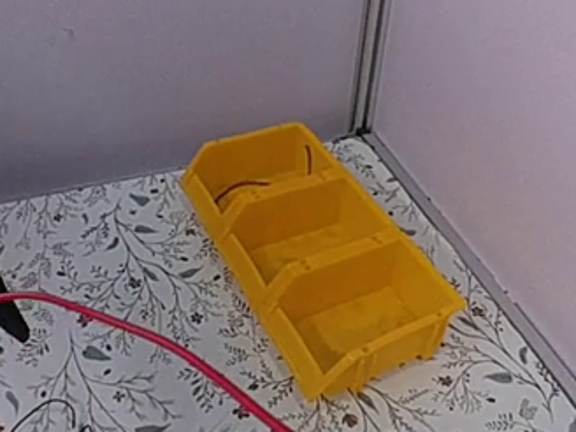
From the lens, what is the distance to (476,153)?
71.6 cm

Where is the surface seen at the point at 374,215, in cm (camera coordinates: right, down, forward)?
(9.9, -0.1, 68.1)

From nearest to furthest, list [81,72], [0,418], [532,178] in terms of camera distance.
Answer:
[0,418], [532,178], [81,72]

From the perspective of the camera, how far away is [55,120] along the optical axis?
0.795 m

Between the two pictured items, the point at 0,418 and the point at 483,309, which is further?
the point at 483,309

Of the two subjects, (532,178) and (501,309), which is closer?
(532,178)

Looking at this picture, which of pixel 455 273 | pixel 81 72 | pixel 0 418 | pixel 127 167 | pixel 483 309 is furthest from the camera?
pixel 127 167

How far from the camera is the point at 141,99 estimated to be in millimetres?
826

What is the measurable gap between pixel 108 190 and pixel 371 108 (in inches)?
17.13

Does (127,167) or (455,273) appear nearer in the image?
(455,273)

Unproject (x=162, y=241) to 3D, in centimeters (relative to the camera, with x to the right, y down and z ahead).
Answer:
(-15.7, 3.3, 74.0)

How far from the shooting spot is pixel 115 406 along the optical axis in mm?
563

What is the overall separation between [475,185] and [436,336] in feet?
0.775

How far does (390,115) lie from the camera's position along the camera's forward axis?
904mm

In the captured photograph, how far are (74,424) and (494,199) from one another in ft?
1.765

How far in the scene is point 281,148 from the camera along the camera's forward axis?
81.3 centimetres

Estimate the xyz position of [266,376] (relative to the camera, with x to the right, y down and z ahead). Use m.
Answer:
(-0.024, 0.165, 0.602)

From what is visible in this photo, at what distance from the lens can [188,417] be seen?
0.560 metres

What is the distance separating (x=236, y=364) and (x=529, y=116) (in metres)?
0.411

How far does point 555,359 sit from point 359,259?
0.261m

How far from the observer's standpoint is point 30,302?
64.9 centimetres

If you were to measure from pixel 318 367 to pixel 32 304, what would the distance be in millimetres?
338

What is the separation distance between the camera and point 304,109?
3.088 ft
